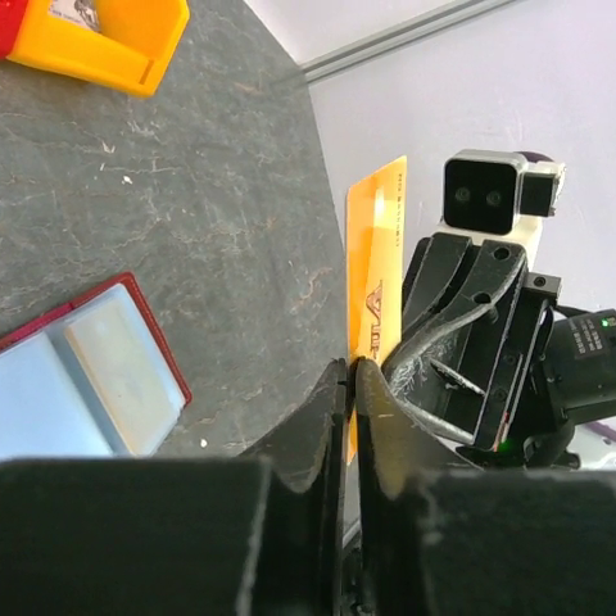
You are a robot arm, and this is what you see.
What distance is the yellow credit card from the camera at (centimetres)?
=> 14.7
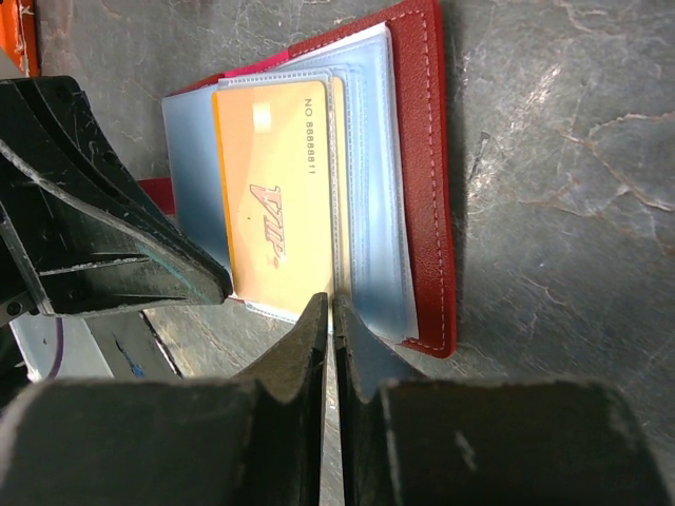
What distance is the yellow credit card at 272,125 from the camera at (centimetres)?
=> 14.6
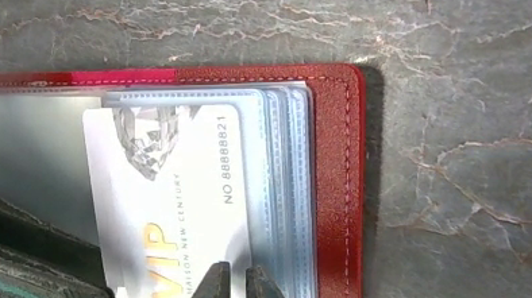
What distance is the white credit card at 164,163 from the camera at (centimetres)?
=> 15.5
